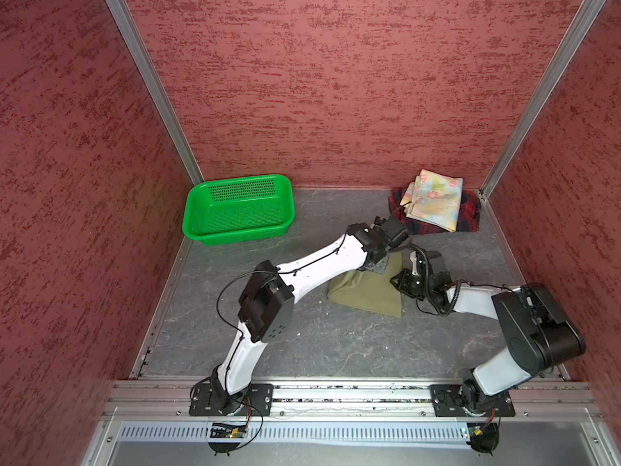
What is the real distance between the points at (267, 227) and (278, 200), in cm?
20.4
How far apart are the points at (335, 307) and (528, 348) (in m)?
0.546
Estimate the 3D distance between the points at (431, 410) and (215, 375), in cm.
53.2
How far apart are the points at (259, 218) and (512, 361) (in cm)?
89.0
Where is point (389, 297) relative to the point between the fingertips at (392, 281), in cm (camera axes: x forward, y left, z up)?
-6.9, 2.4, -3.5
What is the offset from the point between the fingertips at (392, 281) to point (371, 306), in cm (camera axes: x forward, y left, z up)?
-6.9, 7.9, -6.1
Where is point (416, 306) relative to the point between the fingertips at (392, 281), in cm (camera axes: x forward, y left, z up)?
-12.5, -4.3, -4.4
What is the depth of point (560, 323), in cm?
48.1
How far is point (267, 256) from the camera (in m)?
1.038
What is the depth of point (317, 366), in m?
0.807
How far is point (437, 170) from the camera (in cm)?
119.0
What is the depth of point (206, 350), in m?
0.832
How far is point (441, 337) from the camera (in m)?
0.865
